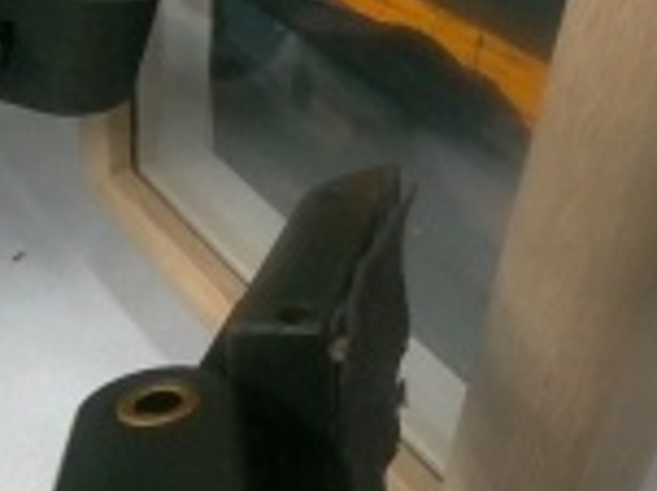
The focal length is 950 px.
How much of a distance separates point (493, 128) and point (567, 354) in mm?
23

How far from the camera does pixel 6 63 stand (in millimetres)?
147

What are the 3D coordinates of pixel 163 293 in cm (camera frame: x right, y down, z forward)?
(-3.1, 0.9, 19.6)

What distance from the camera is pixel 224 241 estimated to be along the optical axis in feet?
0.557

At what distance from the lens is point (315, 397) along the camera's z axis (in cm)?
7.2

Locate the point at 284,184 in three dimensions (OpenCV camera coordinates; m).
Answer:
(-0.006, -0.009, 0.146)

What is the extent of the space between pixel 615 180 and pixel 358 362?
0.026 meters

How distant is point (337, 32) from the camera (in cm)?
11.5

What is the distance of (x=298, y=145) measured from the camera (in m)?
0.138

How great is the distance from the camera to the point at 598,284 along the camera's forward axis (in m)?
0.079

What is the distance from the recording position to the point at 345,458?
75mm

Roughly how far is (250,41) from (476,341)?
0.061 meters

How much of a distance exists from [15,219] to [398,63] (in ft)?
0.448

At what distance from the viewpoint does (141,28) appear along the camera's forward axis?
146 mm

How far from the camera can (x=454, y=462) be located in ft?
0.357

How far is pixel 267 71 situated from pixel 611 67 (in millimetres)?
75

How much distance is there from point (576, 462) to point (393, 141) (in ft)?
0.139

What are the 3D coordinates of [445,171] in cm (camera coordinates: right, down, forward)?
(1.3, -0.8, 10.1)
